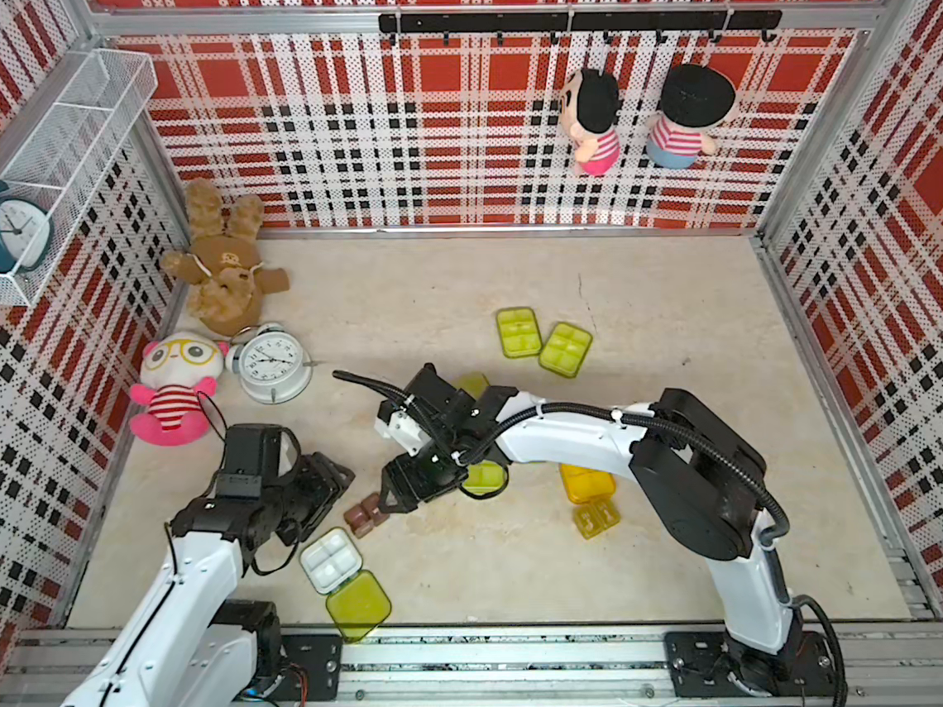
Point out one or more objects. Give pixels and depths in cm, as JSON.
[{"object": "small yellow transparent pillbox", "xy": [591, 521], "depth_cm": 85.0}, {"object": "blue dressed hanging doll", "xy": [694, 98], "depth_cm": 93.9}, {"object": "brown teddy bear", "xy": [224, 269], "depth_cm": 105.3}, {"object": "white wire shelf basket", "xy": [54, 170], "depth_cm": 78.9}, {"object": "open green pillbox front", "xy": [357, 608], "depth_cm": 80.4}, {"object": "pink dressed hanging doll", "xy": [590, 109], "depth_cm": 96.3}]
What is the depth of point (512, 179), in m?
1.209
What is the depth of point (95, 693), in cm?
43.3
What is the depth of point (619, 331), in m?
1.085
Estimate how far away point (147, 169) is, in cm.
109.7
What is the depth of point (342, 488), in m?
0.773
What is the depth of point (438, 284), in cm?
115.7
